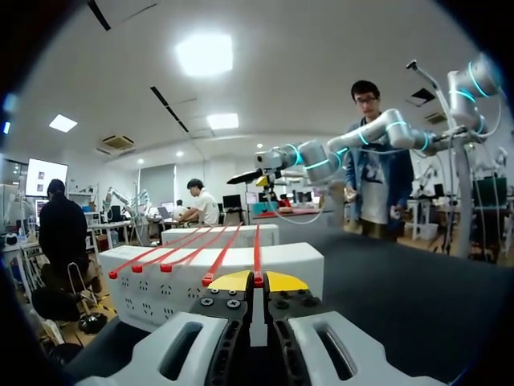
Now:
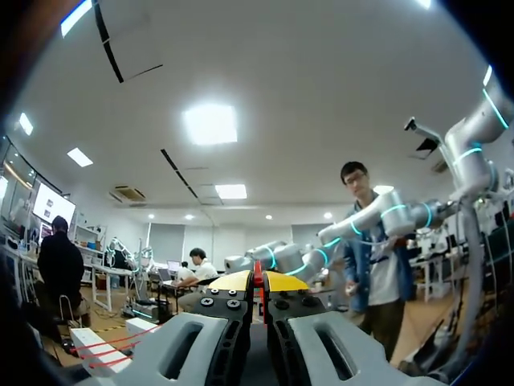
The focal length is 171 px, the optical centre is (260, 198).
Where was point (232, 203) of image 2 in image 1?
[223, 133]
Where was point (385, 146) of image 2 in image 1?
[381, 86]
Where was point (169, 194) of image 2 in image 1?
[158, 133]
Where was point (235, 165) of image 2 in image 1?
[228, 93]
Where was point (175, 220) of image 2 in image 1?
[165, 160]
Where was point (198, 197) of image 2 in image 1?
[189, 131]
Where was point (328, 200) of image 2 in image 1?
[322, 129]
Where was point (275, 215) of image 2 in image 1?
[267, 143]
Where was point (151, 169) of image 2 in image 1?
[140, 110]
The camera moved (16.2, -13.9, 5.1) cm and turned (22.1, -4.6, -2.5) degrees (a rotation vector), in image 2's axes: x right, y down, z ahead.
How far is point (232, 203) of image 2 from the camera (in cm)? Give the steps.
In image 1: (223, 133)
Lens distortion: too large to triangulate
Estimated depth ≈ 400.9 cm
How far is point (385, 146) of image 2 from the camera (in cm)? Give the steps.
In image 1: (381, 86)
Lens distortion: too large to triangulate
Estimated depth ≈ 212.1 cm
